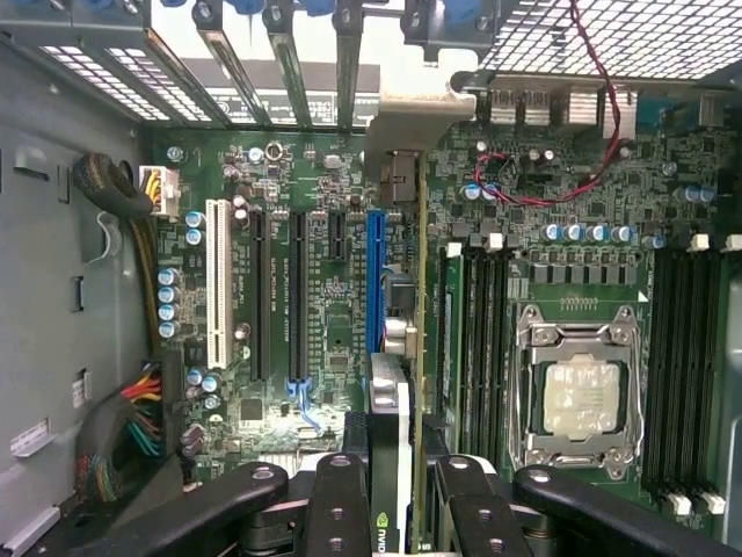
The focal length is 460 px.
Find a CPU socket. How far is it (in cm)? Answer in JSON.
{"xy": [575, 400], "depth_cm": 25.4}
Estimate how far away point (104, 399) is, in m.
0.193
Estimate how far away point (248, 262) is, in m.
0.242
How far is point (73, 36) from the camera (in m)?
0.135
